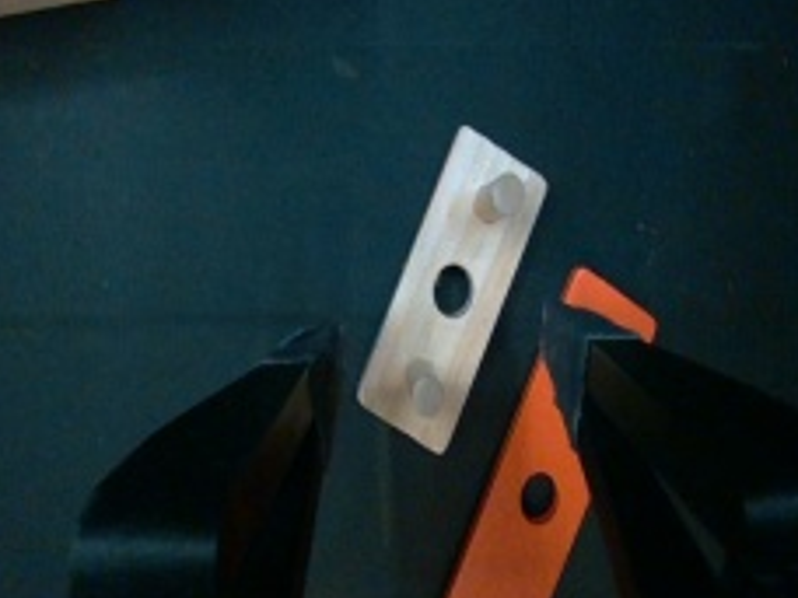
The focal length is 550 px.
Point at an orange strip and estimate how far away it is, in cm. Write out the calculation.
Location: (512, 564)
Edge pixels: (473, 523), (565, 558)
Apparent size = √((565 - 473)² + (558 - 523)²) = 98 px
Actual size ≈ 3.3 cm
Distance from the camera = focal length · actual size / apparent size = 550 · 3.3 / 98 = 18.5 cm
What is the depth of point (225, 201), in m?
0.183
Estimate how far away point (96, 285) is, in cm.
18.2
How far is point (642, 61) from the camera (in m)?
0.187
